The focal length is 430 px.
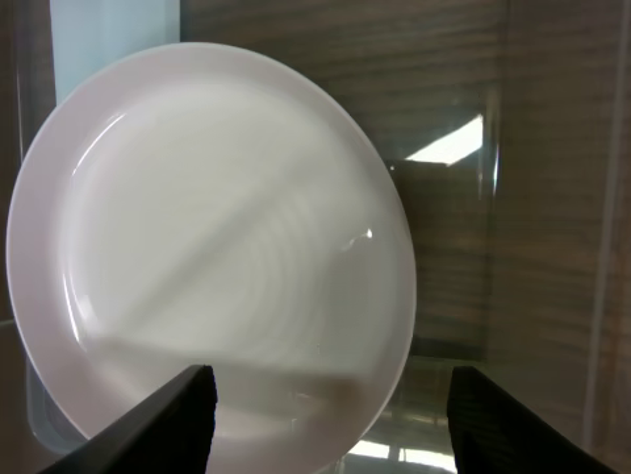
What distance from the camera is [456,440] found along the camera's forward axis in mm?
89

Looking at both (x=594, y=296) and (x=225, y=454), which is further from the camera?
(x=225, y=454)

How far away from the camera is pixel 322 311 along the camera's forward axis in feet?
0.61

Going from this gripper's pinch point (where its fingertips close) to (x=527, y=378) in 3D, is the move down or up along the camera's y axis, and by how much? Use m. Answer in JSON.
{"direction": "down", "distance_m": 0.026}

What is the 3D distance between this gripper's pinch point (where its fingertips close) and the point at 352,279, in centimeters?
8.6

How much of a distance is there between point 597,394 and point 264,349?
0.470 ft

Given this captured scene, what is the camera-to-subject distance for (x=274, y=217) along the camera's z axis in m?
0.19

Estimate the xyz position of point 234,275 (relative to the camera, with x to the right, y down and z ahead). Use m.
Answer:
(-0.037, 0.018, 0.197)

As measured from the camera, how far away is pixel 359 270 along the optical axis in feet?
0.58

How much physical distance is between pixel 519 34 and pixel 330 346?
15.0 centimetres

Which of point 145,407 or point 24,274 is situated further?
point 24,274

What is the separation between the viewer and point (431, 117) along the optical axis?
7.10 inches

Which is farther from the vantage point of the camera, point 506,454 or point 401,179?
point 401,179

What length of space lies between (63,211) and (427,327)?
185mm

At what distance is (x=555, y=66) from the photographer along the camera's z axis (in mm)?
167

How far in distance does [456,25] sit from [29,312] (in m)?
0.24

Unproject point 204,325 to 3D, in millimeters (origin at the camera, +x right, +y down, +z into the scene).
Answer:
(-52, 42, 201)

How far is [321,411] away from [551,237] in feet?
0.41

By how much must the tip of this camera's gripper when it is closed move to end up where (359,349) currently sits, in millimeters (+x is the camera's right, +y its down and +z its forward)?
(17, 13, 85)

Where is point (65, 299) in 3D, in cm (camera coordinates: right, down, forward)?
(-12.7, 3.2, 21.8)

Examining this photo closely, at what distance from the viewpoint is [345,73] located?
18.7 cm

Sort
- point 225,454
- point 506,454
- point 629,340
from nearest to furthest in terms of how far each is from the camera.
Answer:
point 506,454 → point 629,340 → point 225,454

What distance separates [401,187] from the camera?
7.32 inches

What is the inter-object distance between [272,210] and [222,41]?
0.274 feet

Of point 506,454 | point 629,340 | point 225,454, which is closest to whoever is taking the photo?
point 506,454

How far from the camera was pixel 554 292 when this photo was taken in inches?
6.89

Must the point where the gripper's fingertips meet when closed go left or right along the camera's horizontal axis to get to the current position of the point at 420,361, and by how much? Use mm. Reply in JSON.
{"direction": "right", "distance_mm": 45}
